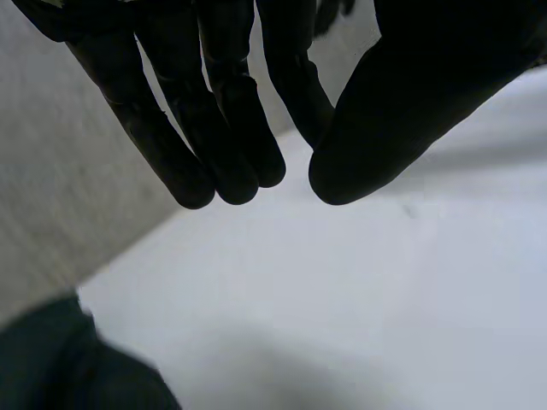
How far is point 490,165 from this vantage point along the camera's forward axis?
360 millimetres

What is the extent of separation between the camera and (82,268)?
584 mm

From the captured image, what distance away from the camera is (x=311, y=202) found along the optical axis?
0.47 meters

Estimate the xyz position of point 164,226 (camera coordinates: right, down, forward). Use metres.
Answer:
(-0.217, 0.037, 0.662)

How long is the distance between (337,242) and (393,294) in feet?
0.34

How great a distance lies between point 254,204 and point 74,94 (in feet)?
1.20

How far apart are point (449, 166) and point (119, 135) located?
55.8 cm

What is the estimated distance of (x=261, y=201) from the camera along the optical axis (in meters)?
0.56

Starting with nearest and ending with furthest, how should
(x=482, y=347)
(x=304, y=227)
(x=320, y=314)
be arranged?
(x=482, y=347) → (x=320, y=314) → (x=304, y=227)

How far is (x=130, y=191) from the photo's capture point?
2.110 feet

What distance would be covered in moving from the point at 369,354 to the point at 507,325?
0.09 m

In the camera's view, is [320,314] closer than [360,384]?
No

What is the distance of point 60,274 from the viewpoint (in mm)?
560

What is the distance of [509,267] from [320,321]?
0.471 feet

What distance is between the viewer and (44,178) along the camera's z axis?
54.4cm

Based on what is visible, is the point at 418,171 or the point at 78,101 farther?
the point at 78,101

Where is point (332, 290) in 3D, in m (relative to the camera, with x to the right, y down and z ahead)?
(0.051, 0.073, 0.294)

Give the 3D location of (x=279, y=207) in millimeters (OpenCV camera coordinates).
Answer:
(7, 0, 498)

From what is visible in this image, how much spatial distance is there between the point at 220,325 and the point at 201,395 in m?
0.07

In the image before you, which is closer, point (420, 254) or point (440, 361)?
point (440, 361)

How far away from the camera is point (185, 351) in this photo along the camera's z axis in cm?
30.6

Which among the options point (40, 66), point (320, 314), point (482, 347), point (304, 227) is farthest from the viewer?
point (40, 66)

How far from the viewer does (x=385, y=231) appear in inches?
13.25
